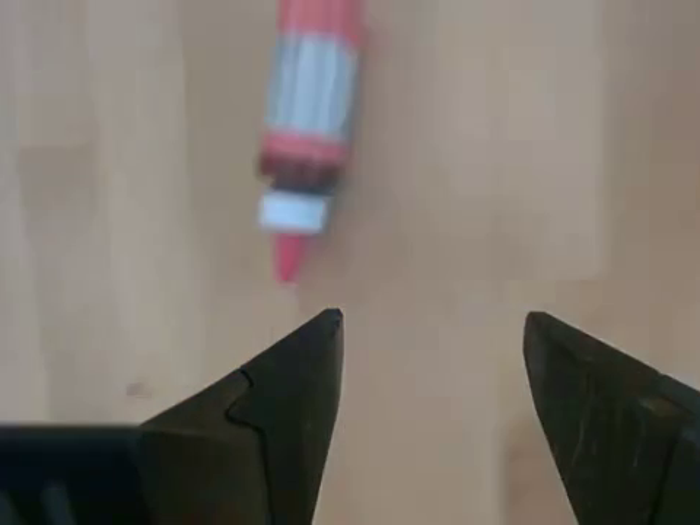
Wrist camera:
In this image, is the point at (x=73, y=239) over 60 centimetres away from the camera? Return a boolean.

false

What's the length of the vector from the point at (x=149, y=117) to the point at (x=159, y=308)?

Just about 9.3 centimetres.

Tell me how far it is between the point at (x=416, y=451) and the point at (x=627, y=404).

17.0 centimetres or so.

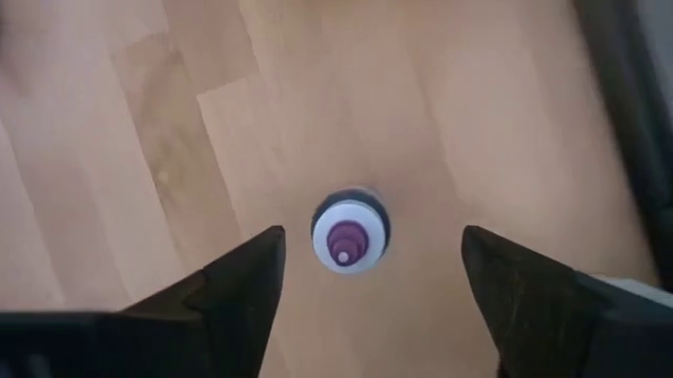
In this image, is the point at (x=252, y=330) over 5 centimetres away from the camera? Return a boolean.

true

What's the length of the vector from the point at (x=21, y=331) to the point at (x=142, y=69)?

Just about 23.7 centimetres.

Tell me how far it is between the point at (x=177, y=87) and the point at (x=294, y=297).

16.1 centimetres or so.

